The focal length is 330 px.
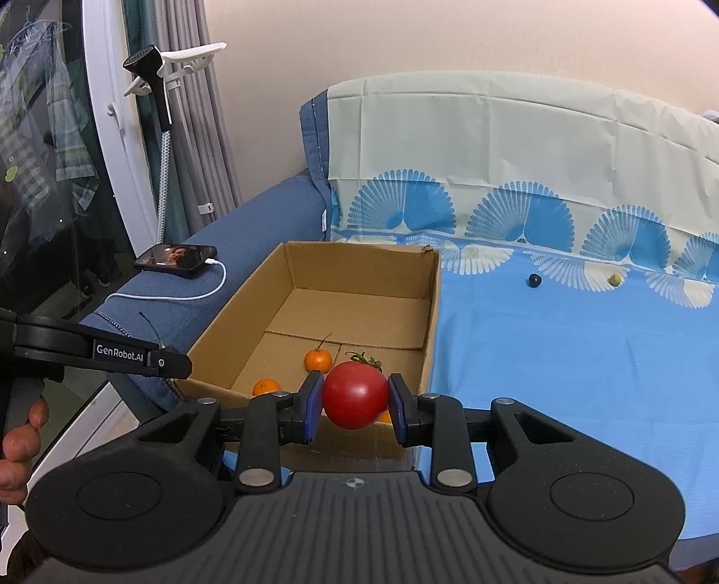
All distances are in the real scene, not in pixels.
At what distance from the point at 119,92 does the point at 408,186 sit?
1.049 metres

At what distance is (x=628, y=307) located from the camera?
0.530 m

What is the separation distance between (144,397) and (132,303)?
0.474 ft

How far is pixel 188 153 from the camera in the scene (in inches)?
32.93

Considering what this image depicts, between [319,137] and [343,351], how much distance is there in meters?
0.587

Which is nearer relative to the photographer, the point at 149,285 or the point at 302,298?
the point at 149,285

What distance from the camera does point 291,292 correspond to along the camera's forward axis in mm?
645

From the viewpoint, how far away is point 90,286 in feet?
4.858

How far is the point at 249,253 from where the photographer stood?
58.4 cm

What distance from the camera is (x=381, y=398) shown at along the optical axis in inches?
5.16

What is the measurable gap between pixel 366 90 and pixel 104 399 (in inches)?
51.85

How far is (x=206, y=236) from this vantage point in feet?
1.995

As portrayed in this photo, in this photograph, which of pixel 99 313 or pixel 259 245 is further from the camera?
pixel 259 245

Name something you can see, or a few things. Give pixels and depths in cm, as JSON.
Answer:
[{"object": "red tomato", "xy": [355, 395], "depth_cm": 12.7}]

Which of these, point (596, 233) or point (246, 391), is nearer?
point (246, 391)

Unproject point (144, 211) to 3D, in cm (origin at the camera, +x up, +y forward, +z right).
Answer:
(33.5, 105.3, -79.3)

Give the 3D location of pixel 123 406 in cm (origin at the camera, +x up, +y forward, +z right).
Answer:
(-39.8, 100.7, -88.2)

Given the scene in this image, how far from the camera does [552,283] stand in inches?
24.56
